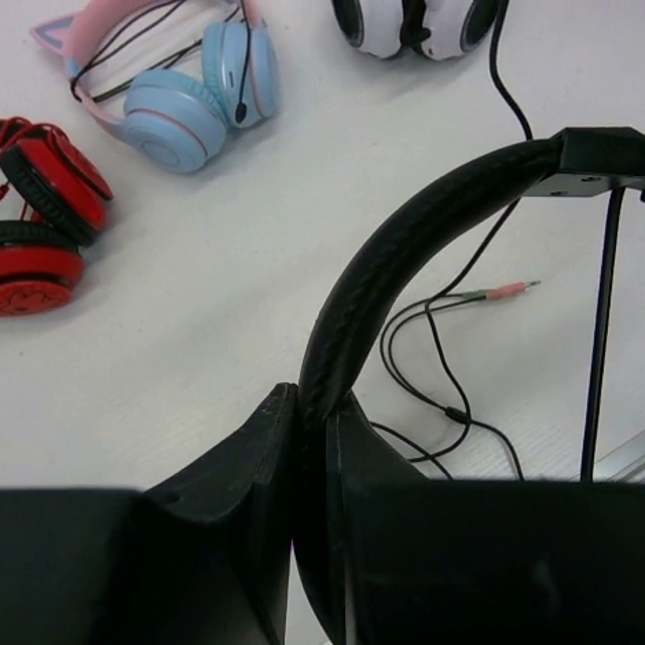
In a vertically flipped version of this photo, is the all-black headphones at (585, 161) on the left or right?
Right.
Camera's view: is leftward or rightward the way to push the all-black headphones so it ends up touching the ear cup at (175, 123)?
Leftward.
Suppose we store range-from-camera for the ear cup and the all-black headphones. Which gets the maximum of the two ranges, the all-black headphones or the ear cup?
The ear cup.
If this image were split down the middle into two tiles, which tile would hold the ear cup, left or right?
Left.
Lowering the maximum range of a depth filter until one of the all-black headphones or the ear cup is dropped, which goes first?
The ear cup.
